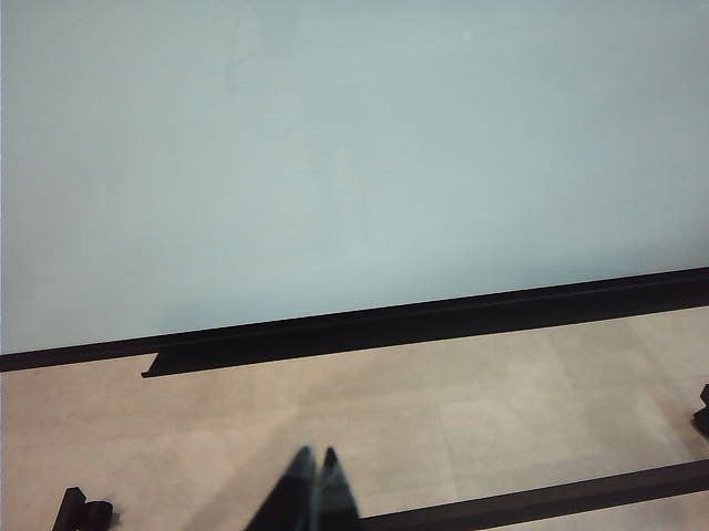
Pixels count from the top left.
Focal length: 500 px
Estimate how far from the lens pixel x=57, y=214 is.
Pixel x=57, y=214 lies at roughly 371mm from the camera.
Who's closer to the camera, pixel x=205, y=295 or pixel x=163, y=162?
Comparing pixel x=205, y=295 and pixel x=163, y=162, the smaller distance from the camera belongs to pixel x=163, y=162.
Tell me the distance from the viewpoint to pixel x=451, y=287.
From the viewpoint of this photo, pixel x=451, y=287 is 446mm away.
